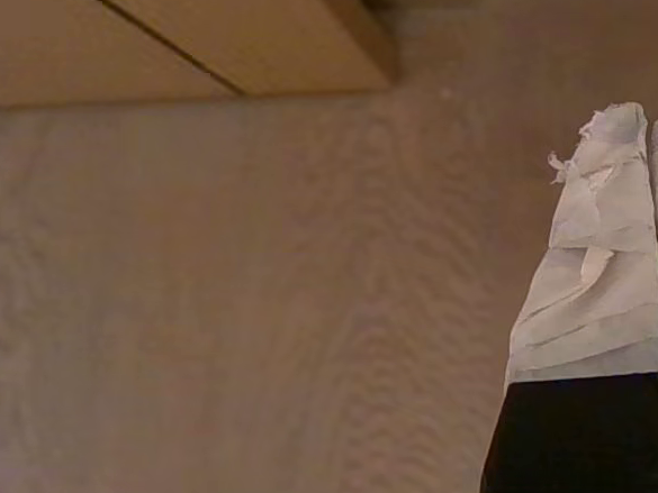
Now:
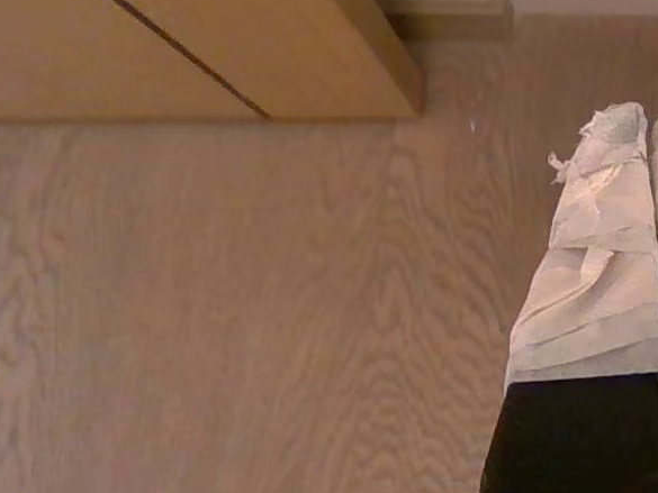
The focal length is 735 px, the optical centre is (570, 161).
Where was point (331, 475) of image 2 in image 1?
[329, 436]
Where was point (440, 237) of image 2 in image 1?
[421, 204]
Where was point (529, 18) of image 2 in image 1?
out of view
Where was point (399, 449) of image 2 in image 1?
[394, 409]
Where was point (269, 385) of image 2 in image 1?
[263, 355]
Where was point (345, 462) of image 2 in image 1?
[343, 423]
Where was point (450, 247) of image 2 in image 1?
[431, 213]
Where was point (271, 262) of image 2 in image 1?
[256, 236]
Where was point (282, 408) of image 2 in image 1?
[278, 376]
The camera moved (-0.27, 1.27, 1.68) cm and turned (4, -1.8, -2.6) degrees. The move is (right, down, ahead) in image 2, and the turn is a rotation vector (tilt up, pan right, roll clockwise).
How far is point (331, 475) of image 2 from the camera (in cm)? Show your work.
In image 1: (329, 436)
Lens distortion: small
Without the rotation = (329, 436) rotated by (-4, 1.8, 2.6) degrees = (334, 482)
Disparity in y = 482 - 475 = 7 px, too small to triangulate
Depth by eye ~ 63.1 cm
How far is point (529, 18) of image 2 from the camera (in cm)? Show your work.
In image 1: out of view, so can't triangulate
Depth by eye ~ 75.4 cm
